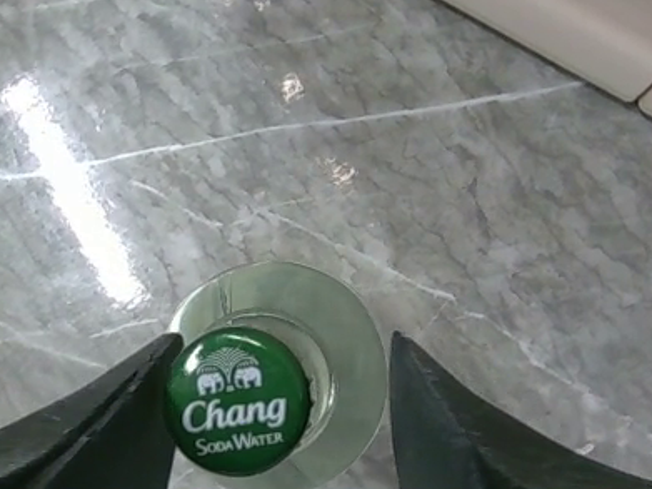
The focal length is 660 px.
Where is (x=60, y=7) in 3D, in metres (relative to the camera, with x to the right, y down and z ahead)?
(-0.124, -0.111, 0.306)

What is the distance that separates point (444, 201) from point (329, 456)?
0.155 metres

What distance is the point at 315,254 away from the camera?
28.7 cm

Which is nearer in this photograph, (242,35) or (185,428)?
(185,428)

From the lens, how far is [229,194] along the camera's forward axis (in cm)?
29.2

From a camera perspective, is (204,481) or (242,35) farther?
(242,35)

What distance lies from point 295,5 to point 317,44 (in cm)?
2.1

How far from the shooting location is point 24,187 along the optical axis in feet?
0.970

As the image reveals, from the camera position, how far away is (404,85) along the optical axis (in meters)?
0.295

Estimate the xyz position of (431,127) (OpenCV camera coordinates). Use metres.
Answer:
(0.046, -0.051, 0.292)

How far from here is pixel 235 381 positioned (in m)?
0.117

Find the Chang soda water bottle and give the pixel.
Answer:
(244,398)

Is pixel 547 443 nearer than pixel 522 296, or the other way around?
pixel 547 443

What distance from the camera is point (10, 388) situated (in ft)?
0.934

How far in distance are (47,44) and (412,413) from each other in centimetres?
27.0

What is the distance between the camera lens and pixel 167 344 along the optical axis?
0.438 feet

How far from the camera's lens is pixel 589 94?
0.957ft

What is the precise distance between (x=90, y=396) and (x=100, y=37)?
9.55 inches
